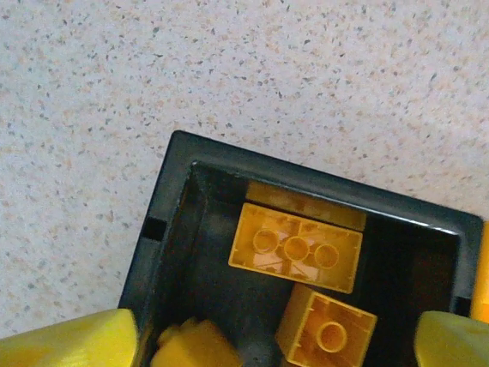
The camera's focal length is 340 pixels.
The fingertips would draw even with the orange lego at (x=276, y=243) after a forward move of 2.9in.
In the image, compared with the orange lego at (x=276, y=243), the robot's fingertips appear lower.
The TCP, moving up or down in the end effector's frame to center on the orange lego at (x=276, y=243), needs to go 0.8in down.
